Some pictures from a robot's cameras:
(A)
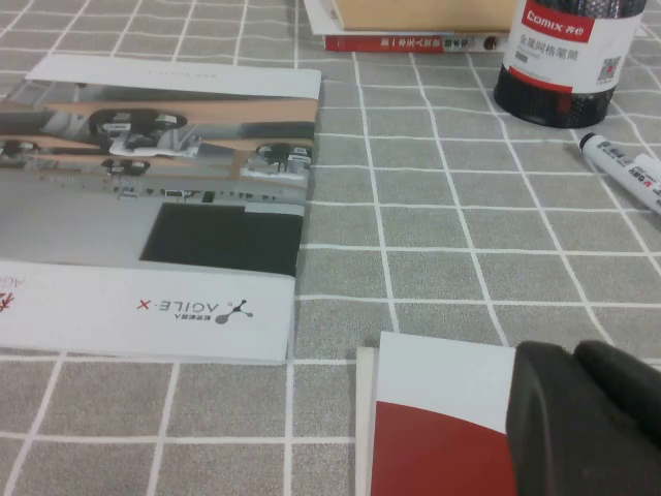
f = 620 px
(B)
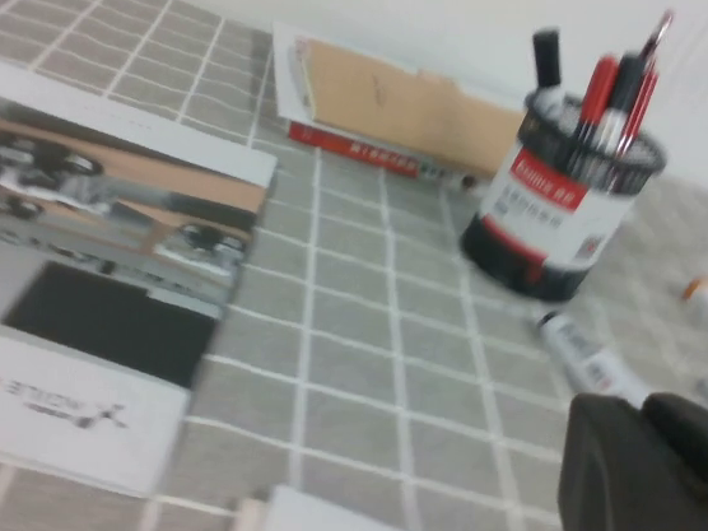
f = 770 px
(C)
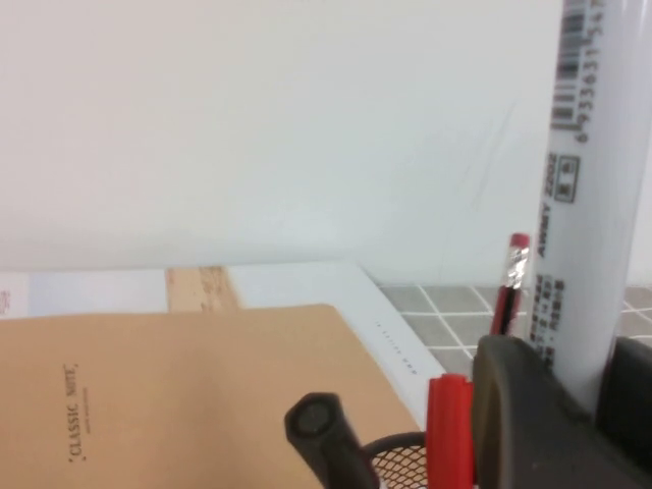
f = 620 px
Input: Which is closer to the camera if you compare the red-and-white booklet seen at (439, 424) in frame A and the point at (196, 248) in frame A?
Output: red-and-white booklet seen at (439, 424) in frame A
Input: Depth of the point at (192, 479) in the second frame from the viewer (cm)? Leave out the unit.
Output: 27.2
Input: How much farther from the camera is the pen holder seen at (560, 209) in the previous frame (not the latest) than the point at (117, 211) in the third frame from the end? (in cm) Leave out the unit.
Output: 10.7
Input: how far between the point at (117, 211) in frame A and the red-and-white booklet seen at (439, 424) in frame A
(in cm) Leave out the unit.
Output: 20.7
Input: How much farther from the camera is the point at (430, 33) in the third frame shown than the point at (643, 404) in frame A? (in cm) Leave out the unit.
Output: 32.0
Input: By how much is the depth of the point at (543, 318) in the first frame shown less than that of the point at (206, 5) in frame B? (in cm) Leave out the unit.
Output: 43.4
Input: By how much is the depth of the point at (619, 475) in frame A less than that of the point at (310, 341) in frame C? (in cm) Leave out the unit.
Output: 30.8
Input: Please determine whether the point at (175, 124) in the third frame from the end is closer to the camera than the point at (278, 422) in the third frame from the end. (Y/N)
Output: N
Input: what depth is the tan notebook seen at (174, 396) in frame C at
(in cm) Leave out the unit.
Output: 31.5
